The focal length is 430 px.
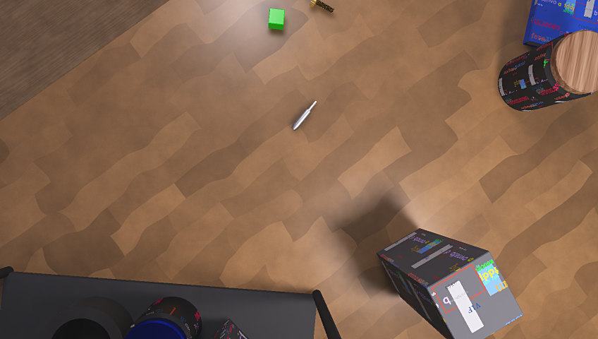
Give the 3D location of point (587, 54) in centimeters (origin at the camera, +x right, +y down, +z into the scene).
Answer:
(34.2, -13.6, 51.4)

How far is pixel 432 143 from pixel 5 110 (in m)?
1.310

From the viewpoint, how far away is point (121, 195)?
605 millimetres

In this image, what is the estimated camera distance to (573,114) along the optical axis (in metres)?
0.651

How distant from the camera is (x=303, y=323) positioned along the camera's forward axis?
60.8 centimetres

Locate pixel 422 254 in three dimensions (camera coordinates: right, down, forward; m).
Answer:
(0.148, 0.102, 0.519)

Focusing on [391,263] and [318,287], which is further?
[318,287]

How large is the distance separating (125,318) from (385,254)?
14.08 inches

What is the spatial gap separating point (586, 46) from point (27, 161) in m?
0.730

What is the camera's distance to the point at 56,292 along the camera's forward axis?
58.7cm

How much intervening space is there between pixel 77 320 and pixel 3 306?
0.100 m

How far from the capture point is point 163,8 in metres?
0.614

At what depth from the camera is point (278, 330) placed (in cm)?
60.6

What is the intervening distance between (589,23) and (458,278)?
47.1 centimetres

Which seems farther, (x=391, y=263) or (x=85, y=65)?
(x=85, y=65)

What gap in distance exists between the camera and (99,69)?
60.7 centimetres

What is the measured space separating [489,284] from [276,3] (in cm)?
46.0

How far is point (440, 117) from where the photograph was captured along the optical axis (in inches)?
25.10

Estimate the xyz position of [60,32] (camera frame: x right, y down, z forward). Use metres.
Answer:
(-0.742, -0.427, 1.351)

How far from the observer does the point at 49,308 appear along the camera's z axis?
58.6 cm
